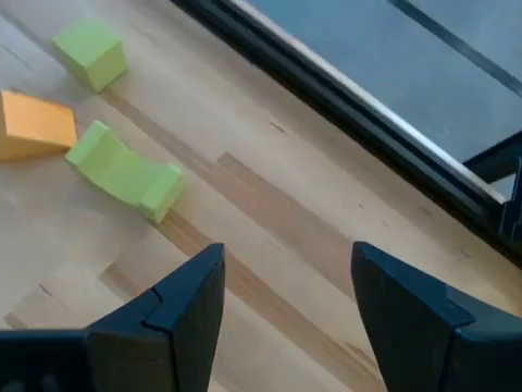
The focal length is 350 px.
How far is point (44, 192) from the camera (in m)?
0.218
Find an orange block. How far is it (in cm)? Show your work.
Pixel: (24, 124)
Edges: (20, 94), (27, 157)
Apparent size = √((27 − 20)² + (157 − 94)²) = 63 px
Real size ≈ 3.8 cm
Depth = focal length × real size ÷ apparent size = 350 × 3.8 ÷ 63 = 21.1 cm
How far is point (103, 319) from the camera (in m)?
0.062
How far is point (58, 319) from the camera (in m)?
0.198
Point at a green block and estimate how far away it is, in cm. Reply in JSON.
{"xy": [89, 45], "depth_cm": 22.0}
